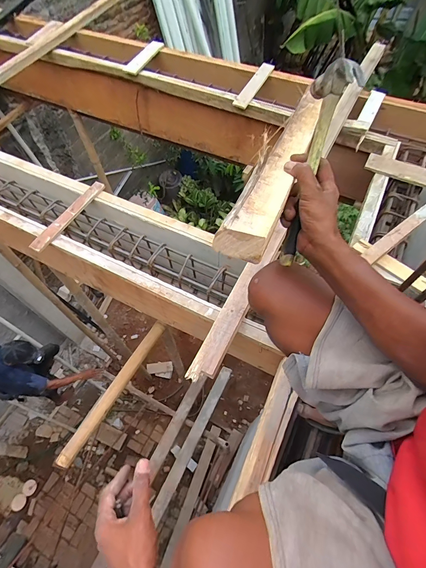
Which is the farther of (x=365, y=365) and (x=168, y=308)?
(x=168, y=308)

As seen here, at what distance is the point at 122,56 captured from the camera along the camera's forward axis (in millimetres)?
1546

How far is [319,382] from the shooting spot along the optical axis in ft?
1.49

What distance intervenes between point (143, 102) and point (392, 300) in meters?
1.63

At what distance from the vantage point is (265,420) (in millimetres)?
694

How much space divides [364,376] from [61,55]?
6.550 feet

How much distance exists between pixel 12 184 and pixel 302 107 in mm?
1115

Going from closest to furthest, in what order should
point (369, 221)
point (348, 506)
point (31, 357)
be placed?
point (348, 506) → point (369, 221) → point (31, 357)

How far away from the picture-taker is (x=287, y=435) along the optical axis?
696 millimetres

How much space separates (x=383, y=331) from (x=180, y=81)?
4.913 feet

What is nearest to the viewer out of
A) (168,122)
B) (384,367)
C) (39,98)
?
(384,367)

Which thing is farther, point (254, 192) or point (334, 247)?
point (334, 247)

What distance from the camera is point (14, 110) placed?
2.22m

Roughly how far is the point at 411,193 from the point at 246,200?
1164 millimetres

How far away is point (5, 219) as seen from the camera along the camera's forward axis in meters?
1.04

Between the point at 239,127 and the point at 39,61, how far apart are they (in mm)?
1189

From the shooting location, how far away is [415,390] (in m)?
0.40

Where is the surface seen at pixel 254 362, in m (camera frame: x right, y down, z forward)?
(0.152, 0.289, 1.079)

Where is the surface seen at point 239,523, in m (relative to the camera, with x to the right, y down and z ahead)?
(0.028, 0.250, 0.307)

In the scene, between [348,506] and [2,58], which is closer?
[348,506]

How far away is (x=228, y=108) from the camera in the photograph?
1373mm

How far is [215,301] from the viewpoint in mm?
1122

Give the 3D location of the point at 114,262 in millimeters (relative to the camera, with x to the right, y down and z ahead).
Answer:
(-313, -69, 935)
